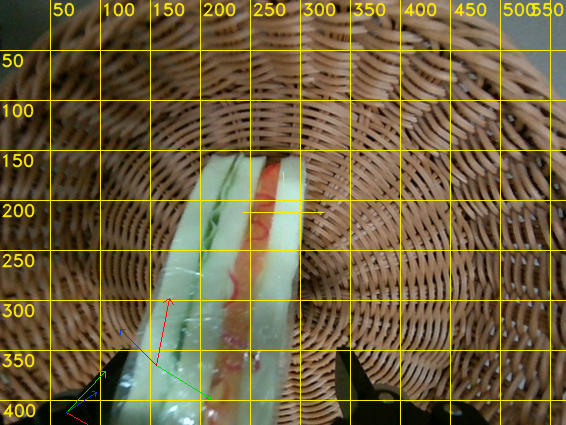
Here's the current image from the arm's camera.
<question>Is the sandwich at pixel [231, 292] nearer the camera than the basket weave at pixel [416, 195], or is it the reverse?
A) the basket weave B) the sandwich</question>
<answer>B)</answer>
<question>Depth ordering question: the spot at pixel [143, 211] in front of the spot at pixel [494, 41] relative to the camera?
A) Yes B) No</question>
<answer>B)</answer>
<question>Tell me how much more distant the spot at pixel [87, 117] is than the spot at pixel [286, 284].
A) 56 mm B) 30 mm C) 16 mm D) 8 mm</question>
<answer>B)</answer>
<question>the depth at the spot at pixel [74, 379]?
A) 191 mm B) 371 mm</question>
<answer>A)</answer>
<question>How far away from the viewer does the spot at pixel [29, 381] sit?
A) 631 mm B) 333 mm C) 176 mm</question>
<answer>C)</answer>
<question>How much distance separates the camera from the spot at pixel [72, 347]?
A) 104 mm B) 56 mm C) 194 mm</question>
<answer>C)</answer>
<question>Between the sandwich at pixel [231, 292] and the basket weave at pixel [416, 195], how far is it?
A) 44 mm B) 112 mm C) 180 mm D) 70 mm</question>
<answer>B)</answer>
